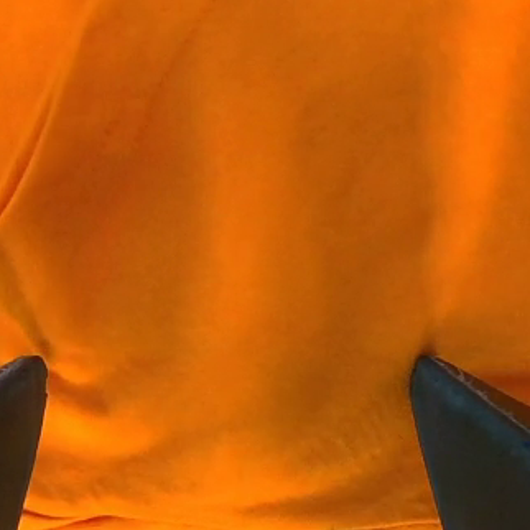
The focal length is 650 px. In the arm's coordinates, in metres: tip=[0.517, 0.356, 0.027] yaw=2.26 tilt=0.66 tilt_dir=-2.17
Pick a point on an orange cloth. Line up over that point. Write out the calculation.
Orange cloth: at (224, 150)
Going straight down, the gripper lands at: (226, 373)
Error right in the picture ≈ 0.000 m
Error up in the picture ≈ 0.050 m
Picture right, in the arm's axes = (cos(yaw), sin(yaw)) = (cos(2.26), sin(2.26)) = (-0.636, 0.772)
Picture up, in the arm's axes = (-sin(yaw), cos(yaw)) = (-0.772, -0.636)
Move = error right × picture right + error up × picture up = 0.000 × (-0.636, 0.772) + 0.050 × (-0.772, -0.636) = (-0.039, -0.032) m
Goal = tip + move = (0.517, 0.356) + (-0.039, -0.032) = (0.478, 0.324) m
Distance to move = √((-0.039)² + (-0.032)²) = 0.050 m
Lined up already (within 0.02 m)? 0.050 ≥ 0.02, so no
